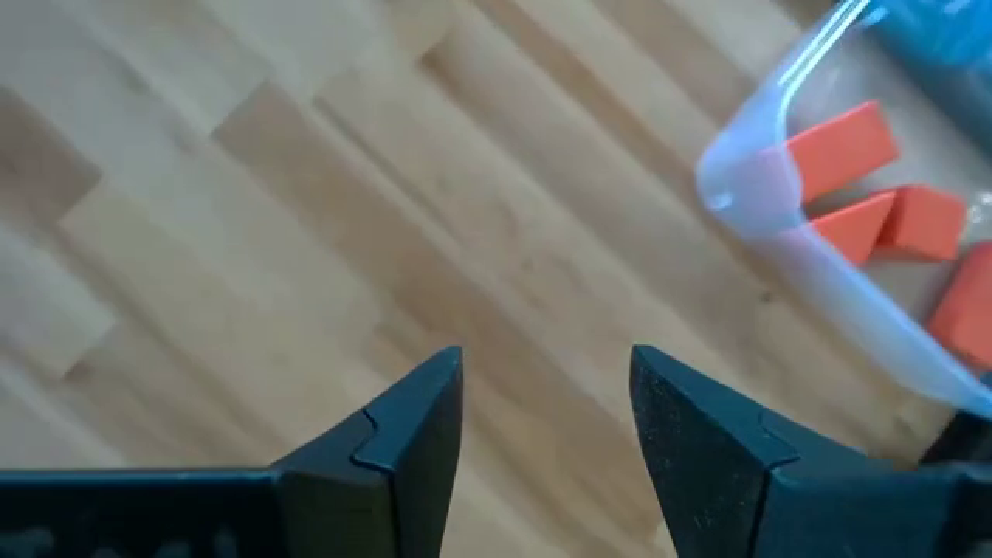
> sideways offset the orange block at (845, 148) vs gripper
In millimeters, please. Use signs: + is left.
-147
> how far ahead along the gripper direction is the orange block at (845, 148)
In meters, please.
0.143
